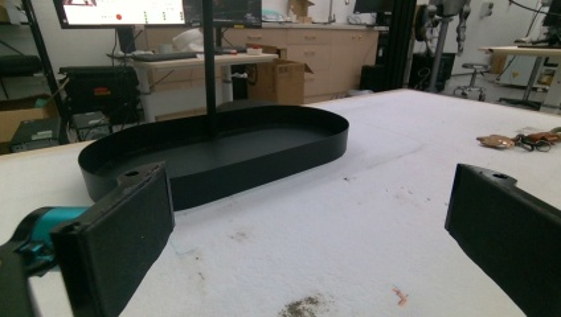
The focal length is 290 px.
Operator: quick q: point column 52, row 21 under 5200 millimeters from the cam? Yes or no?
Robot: Yes.
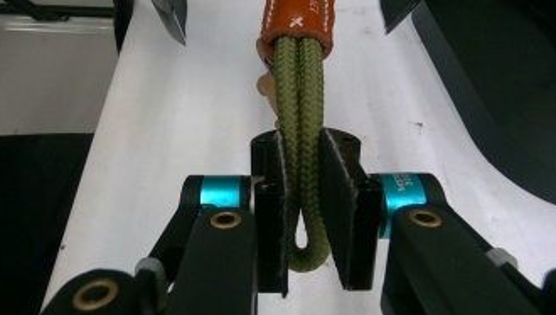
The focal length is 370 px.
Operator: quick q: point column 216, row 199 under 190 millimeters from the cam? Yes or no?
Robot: Yes.
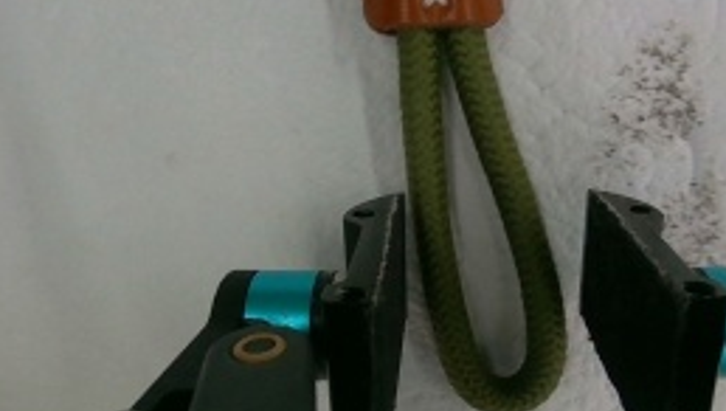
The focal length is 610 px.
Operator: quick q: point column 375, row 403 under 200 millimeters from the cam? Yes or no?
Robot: Yes.
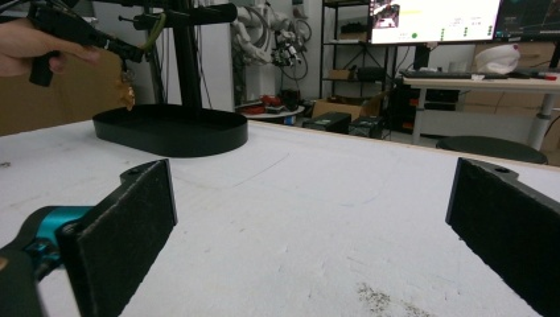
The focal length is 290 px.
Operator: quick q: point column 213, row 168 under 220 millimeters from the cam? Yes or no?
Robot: No.
